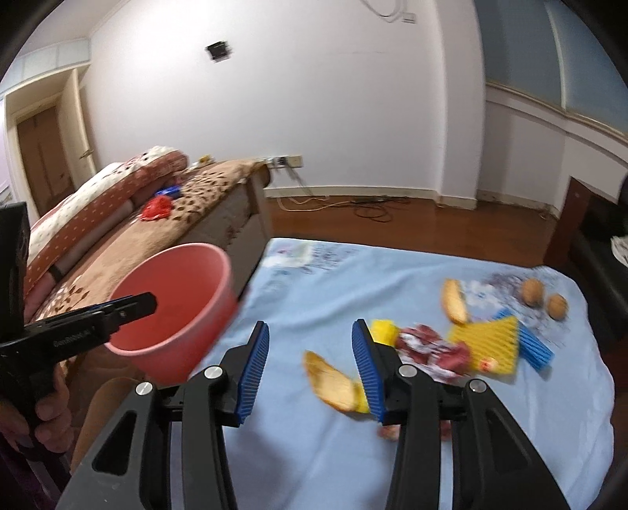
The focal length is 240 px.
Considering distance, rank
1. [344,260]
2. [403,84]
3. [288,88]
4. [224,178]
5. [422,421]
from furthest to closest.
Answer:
[288,88] → [403,84] → [224,178] → [344,260] → [422,421]

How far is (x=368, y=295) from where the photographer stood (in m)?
0.293

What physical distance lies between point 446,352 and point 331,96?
1.640 m

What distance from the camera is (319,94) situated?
51.48 inches

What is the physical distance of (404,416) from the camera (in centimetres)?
6.2

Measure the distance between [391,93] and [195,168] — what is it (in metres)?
1.267

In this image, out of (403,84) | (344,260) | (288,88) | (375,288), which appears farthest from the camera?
(288,88)

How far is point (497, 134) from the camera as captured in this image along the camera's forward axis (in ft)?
3.943

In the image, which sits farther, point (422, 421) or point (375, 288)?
point (375, 288)

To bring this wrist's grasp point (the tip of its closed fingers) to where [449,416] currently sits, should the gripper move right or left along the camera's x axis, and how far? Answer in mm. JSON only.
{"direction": "right", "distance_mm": 46}

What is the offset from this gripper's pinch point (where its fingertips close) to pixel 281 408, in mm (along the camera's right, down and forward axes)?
(-30, 96, 68)

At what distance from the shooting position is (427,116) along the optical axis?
124.3cm

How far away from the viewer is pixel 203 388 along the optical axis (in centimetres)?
6.5

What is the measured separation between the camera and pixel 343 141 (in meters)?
1.499

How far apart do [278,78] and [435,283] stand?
1.666 meters

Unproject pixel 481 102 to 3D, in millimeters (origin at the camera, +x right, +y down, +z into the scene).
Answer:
(1066, -1032, 966)

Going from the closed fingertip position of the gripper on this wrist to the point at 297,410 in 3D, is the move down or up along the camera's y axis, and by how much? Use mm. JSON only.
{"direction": "down", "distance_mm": 96}

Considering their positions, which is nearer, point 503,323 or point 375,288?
point 503,323

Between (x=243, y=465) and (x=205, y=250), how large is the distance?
1.022 ft

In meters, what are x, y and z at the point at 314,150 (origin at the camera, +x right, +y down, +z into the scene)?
(0.017, -0.821, 1.583)

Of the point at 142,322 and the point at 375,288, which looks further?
the point at 142,322

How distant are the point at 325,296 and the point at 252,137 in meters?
1.691

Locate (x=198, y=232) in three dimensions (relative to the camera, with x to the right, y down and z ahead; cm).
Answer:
(-32.0, -9.6, 62.5)

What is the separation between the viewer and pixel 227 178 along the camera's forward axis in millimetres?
772

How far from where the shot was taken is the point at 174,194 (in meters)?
0.621

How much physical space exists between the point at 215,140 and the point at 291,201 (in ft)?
2.686

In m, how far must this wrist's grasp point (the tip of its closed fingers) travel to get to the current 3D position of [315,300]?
0.169
